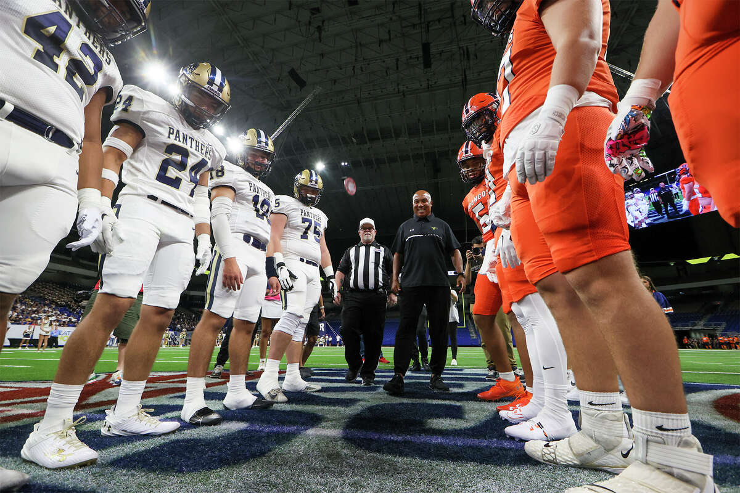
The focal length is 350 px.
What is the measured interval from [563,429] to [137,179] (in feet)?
8.74

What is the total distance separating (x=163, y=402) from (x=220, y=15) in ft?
34.3

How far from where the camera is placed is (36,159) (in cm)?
113

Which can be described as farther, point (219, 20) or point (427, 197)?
point (219, 20)

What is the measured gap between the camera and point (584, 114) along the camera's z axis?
1.23 meters

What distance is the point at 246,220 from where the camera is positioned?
2.98 m

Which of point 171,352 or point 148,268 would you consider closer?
point 148,268

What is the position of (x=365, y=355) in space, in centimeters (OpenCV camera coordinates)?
(-6, 139, 449)

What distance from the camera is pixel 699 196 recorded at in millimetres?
914

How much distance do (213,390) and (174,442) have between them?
6.53ft

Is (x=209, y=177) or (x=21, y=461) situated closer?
(x=21, y=461)

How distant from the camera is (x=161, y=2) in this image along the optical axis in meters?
9.03

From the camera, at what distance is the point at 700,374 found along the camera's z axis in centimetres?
544

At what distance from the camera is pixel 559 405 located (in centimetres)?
175

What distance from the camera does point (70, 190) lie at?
128 centimetres

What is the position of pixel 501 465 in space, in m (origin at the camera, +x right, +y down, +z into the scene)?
(0.51, 0.85, 1.37)

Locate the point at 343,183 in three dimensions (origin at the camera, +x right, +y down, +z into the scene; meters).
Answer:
(-1.40, -3.33, 18.78)

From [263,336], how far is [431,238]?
8.63ft

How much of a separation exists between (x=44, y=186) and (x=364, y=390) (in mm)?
3085

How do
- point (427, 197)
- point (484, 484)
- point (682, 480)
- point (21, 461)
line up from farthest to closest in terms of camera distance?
point (427, 197) > point (21, 461) > point (484, 484) > point (682, 480)

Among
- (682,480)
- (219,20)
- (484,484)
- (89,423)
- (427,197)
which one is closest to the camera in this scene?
(682,480)

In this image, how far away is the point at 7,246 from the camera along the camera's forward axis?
1.11 metres

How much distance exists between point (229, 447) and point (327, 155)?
51.8 feet
